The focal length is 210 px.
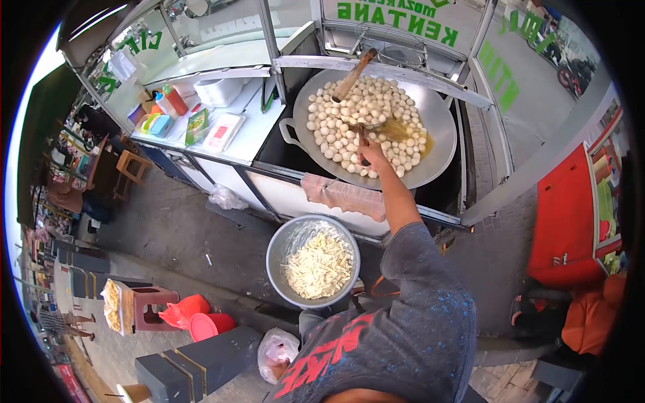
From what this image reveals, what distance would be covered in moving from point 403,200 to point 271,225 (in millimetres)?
913

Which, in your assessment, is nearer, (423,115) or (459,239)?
(423,115)

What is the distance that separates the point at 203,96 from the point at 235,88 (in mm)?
157

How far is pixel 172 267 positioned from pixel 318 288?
1724mm

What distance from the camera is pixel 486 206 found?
1.506 feet

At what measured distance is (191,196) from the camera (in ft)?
6.152

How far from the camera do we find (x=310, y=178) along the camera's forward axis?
661 mm

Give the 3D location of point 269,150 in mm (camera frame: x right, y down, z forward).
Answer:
(-208, -218, 803)

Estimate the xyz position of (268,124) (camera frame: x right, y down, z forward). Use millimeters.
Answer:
(-213, -327, 782)

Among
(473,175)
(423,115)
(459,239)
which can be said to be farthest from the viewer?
(459,239)

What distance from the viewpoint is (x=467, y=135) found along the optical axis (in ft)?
2.289

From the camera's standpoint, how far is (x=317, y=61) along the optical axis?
0.569m

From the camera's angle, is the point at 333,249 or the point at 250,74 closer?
the point at 250,74

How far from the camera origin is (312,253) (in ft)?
3.346

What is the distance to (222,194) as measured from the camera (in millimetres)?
1048

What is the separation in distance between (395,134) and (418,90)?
0.280m

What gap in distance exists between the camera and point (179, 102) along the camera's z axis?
81.5 cm

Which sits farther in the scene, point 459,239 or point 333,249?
point 459,239

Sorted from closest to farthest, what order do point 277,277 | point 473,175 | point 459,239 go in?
point 473,175
point 277,277
point 459,239

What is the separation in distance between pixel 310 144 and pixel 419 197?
75.0cm

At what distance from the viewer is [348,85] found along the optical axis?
0.499 m

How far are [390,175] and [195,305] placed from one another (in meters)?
1.295

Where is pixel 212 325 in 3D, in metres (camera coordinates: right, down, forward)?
(-0.649, 0.729, 0.961)
